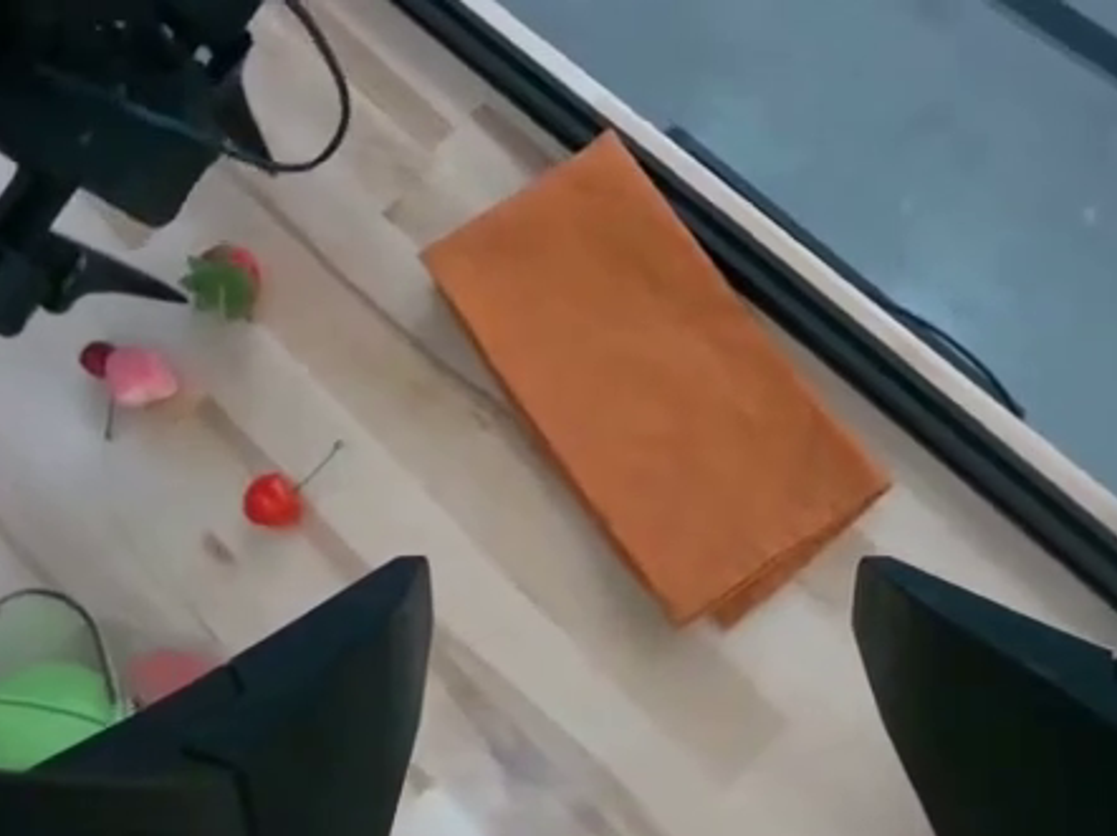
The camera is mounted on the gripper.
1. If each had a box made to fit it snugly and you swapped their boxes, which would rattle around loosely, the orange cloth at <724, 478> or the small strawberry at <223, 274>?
the small strawberry
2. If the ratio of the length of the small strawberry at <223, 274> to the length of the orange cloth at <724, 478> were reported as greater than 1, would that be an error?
yes
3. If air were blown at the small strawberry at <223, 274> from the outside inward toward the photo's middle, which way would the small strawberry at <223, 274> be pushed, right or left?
right
